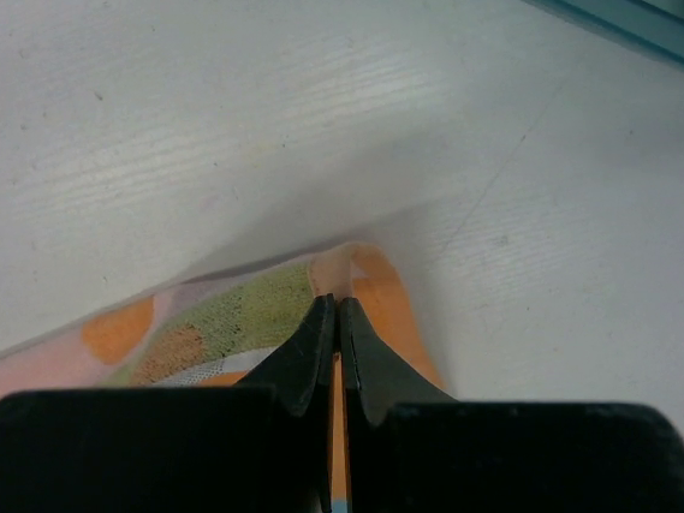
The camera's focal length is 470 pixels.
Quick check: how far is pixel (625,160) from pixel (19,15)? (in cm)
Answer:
29.1 cm
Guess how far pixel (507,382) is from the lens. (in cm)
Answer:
25.2 cm
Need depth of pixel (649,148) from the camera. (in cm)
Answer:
21.6 cm
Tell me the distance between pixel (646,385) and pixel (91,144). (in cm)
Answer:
31.1 cm
